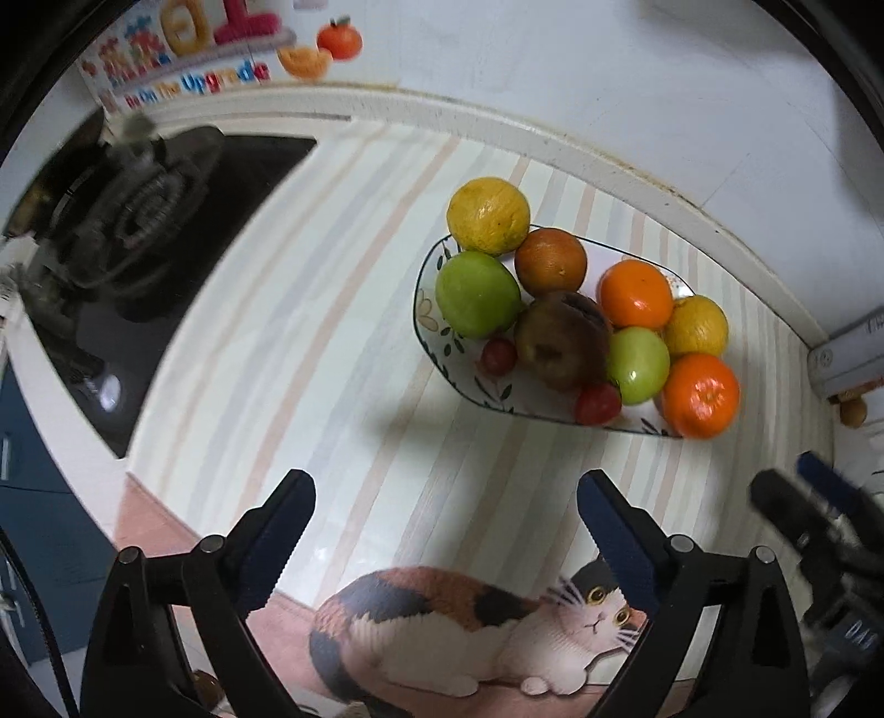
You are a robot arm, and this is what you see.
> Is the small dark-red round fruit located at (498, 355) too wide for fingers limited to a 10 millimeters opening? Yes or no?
yes
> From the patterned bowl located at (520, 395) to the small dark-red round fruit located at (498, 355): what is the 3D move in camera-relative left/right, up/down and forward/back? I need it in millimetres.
16 left; 27 up; 6 back
